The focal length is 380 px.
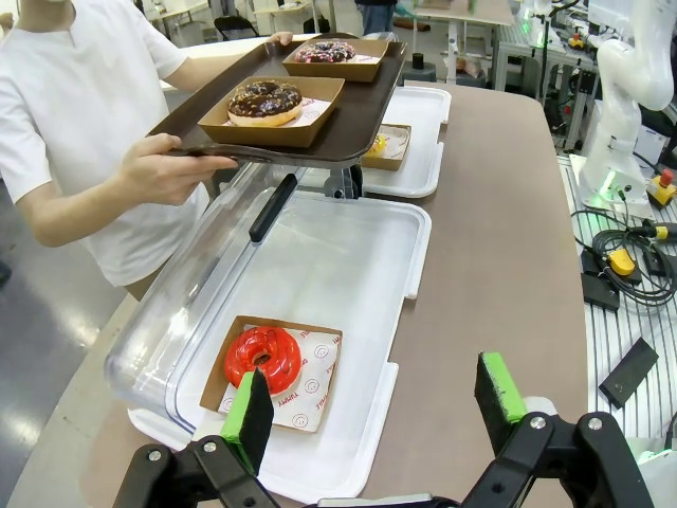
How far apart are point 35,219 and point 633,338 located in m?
1.024

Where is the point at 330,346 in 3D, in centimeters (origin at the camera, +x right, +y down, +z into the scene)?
(-0.9, 10.6, 46.3)

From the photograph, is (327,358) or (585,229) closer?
(327,358)

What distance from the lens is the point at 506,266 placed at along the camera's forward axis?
0.541m

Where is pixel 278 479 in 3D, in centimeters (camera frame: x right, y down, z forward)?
(-6.1, 22.7, 34.9)

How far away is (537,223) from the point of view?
59.6 cm

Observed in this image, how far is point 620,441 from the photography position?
0.237ft

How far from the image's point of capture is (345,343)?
1.553 ft

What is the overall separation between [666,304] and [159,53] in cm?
116.6

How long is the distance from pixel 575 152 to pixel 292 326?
2.616 m

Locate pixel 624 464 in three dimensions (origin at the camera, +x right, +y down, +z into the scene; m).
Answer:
(0.070, 0.050, 0.065)

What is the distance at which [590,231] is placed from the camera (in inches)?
30.24

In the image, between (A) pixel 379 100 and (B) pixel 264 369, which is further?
(A) pixel 379 100

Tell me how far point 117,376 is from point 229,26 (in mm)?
3544

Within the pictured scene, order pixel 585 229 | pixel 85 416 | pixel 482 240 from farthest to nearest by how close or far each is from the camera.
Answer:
pixel 85 416 → pixel 585 229 → pixel 482 240

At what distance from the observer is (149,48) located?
59.2cm

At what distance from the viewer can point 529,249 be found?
1.832ft

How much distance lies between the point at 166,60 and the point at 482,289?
0.701 meters

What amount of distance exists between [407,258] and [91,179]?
1.685 feet

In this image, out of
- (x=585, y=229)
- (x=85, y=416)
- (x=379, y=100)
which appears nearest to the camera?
(x=379, y=100)

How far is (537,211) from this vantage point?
61.5 centimetres

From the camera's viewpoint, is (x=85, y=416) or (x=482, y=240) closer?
(x=482, y=240)

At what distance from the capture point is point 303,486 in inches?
13.59
